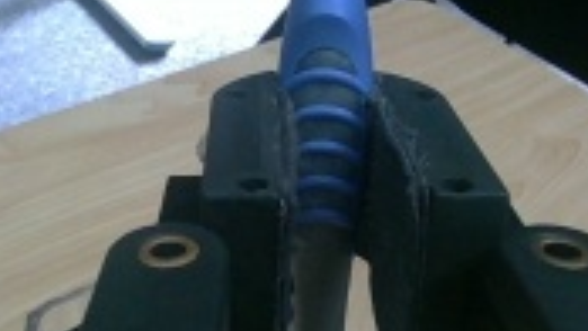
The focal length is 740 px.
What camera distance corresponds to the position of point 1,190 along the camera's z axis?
365mm

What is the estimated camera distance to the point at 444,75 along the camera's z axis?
1.697 ft

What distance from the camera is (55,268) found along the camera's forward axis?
33.4cm

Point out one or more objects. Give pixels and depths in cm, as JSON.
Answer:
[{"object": "blue grip", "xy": [326, 106], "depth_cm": 10.0}]

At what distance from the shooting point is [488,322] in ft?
0.264

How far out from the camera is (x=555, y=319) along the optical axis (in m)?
0.066

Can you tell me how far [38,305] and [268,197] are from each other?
0.885 ft

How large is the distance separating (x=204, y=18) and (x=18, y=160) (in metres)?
1.391

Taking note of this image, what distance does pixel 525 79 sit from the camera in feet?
1.745

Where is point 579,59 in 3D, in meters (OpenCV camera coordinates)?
(0.518, -0.196, 1.357)

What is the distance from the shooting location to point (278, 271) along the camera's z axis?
0.079m

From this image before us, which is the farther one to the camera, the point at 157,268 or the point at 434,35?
the point at 434,35

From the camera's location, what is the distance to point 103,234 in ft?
1.162

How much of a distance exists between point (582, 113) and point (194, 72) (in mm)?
263

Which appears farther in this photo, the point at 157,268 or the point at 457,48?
the point at 457,48

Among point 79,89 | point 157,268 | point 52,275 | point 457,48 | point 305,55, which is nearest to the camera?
point 157,268

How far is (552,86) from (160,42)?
45.63 inches

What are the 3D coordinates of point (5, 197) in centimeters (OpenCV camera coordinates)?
(-14.5, 1.6, 36.3)
